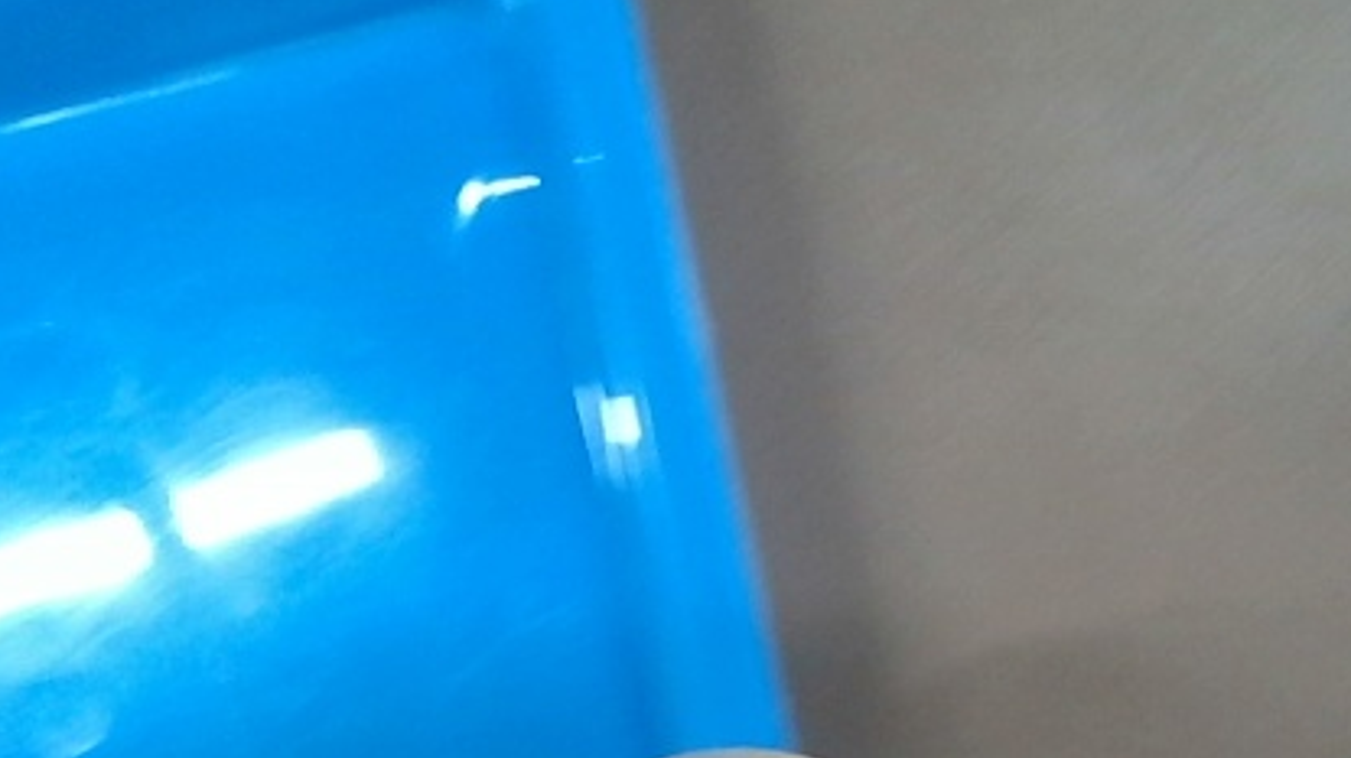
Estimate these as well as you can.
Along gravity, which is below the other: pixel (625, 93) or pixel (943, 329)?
Pixel (943, 329)
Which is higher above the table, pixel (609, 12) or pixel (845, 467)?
Pixel (609, 12)
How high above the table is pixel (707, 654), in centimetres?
Around 3.2 centimetres
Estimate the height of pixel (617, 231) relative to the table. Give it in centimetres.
Around 3.2 centimetres
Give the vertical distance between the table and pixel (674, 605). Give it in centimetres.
Around 3.1 centimetres
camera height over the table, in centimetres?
Around 22.4 centimetres
